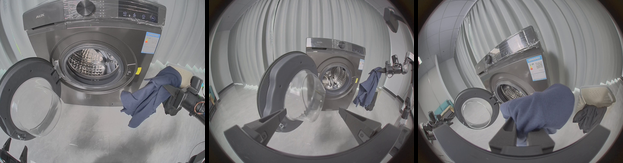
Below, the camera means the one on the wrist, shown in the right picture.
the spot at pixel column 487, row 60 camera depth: 29.4 cm.
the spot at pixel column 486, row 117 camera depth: 43.6 cm.
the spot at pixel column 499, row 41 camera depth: 76.1 cm.
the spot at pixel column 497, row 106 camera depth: 51.7 cm.
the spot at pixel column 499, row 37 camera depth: 73.1 cm.
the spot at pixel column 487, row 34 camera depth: 71.4 cm.
